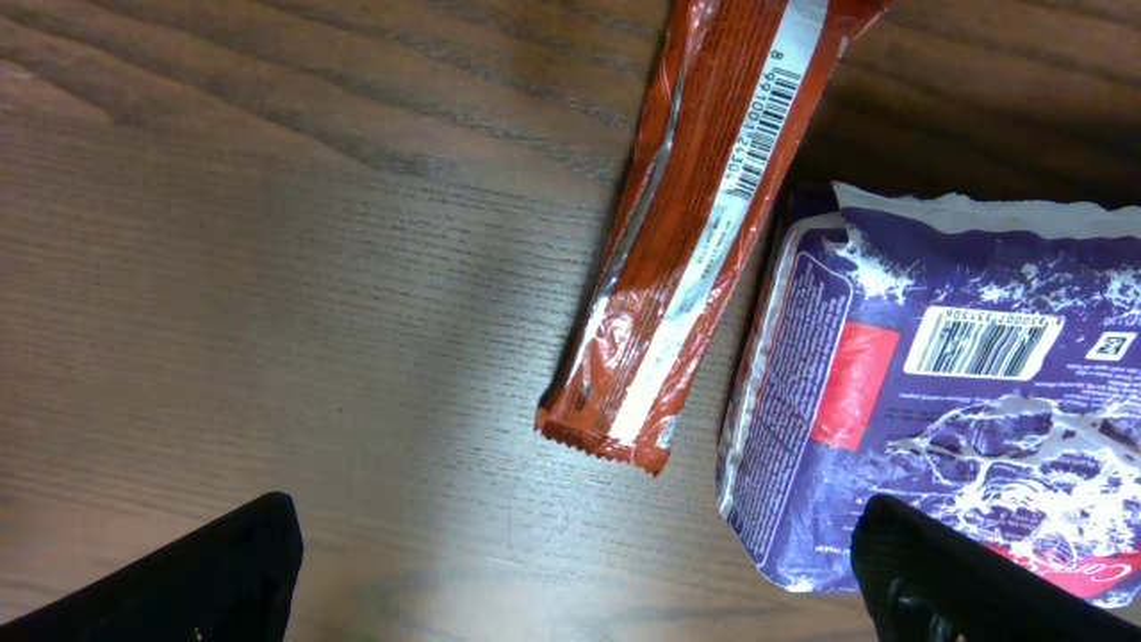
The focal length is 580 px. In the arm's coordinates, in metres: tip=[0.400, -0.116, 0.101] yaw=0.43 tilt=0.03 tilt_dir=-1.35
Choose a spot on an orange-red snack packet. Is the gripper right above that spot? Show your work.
Orange-red snack packet: pixel (751, 54)
Where the gripper would land: (575, 263)
Offset right in the picture ≈ 0.041 m
Offset up in the picture ≈ 0.066 m
Picture right, in the arm's axes = (cos(yaw), sin(yaw)) = (cos(0.43), sin(0.43)) = (0.909, 0.417)
Picture up, in the arm's axes = (-sin(yaw), cos(yaw)) = (-0.417, 0.909)
Move = offset right × picture right + offset up × picture up = 0.041 × (0.909, 0.417) + 0.066 × (-0.417, 0.909) = (0.010, 0.077) m
Goal = tip + move = (0.400, -0.116) + (0.010, 0.077) = (0.410, -0.039) m
Length of the move = √(0.010² + 0.077²) = 0.078 m
Lined up (within 0.02 m)? 0.078 ≥ 0.02, so no
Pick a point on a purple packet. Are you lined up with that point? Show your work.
Purple packet: pixel (936, 391)
Where the gripper would land: (575, 263)
Offset right in the picture ≈ 0.092 m
Offset up in the picture ≈ -0.009 m
Picture right, in the arm's axes = (cos(yaw), sin(yaw)) = (cos(0.43), sin(0.43)) = (0.909, 0.417)
Picture up, in the arm's axes = (-sin(yaw), cos(yaw)) = (-0.417, 0.909)
Move = offset right × picture right + offset up × picture up = 0.092 × (0.909, 0.417) + (-0.009) × (-0.417, 0.909) = (0.087, 0.030) m
Goal = tip + move = (0.400, -0.116) + (0.087, 0.030) = (0.487, -0.086) m
Length of the move = √(0.087² + 0.030²) = 0.092 m
Lined up (within 0.02 m)? 0.092 ≥ 0.02, so no
